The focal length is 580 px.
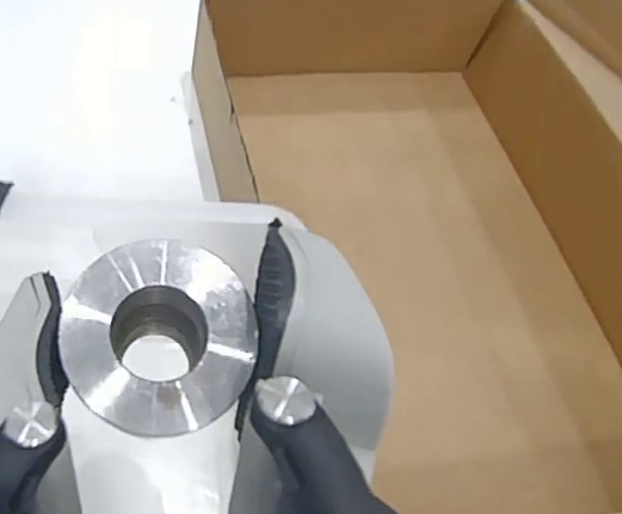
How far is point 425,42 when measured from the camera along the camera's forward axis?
1.408ft

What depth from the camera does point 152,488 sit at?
24.3cm

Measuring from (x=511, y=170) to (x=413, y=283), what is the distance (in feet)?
0.42

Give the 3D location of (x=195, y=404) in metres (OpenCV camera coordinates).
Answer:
(-0.022, 0.027, 0.103)

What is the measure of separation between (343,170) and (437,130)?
0.275 ft

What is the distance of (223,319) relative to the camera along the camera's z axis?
110mm

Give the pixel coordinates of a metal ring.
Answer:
(99, 372)

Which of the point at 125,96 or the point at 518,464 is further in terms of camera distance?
the point at 125,96

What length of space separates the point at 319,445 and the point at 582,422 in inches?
11.01

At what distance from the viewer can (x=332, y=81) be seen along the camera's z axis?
1.381 feet

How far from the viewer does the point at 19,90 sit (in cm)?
34.9

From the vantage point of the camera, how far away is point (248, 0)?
0.36 m

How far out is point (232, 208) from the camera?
218mm

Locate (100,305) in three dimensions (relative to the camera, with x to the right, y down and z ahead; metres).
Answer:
(-0.041, 0.009, 0.104)

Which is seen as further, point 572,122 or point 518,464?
point 572,122

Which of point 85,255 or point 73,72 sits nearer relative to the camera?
point 85,255

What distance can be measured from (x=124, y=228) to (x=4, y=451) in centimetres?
14.4

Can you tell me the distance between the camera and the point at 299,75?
0.42 metres
